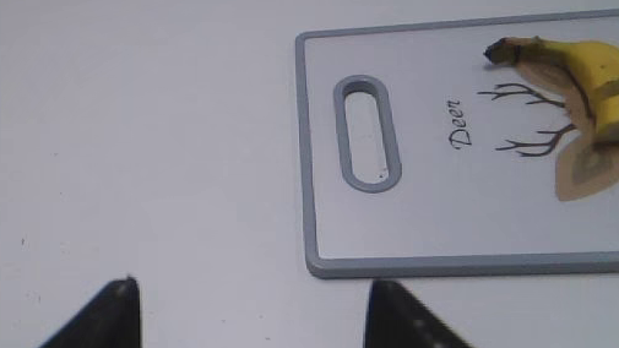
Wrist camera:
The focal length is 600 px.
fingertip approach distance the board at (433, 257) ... 0.22 m.
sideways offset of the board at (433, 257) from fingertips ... Right: 0.11 m.
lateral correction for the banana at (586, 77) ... Right.
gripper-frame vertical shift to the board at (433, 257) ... Down: 0.11 m.
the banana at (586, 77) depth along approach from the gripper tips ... 0.31 m.
